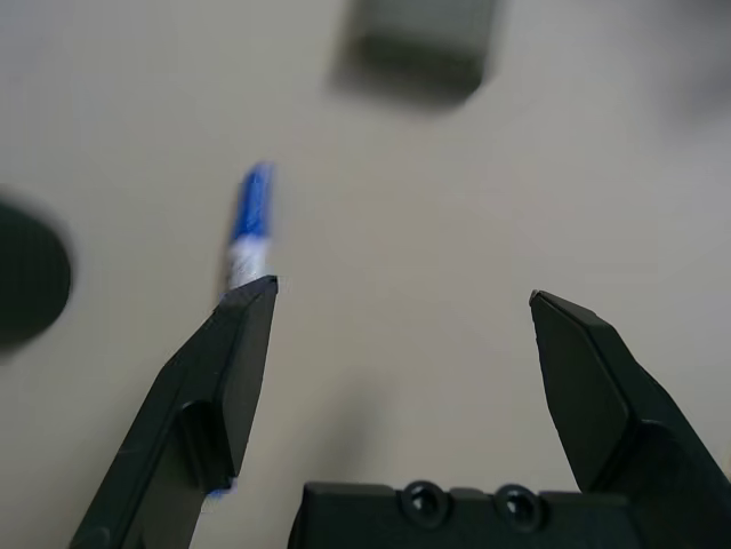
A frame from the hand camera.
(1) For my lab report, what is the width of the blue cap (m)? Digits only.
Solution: 0.013
